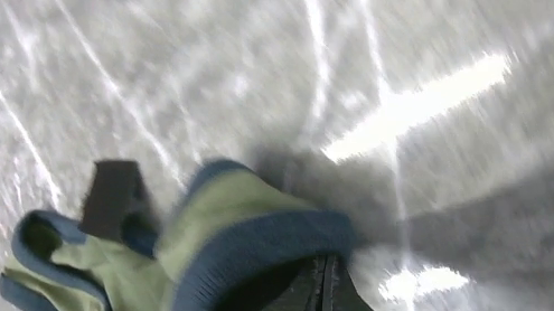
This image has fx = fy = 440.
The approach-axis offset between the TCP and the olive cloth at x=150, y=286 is 4.2cm.
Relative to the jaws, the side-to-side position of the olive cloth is 10.2cm to the left.
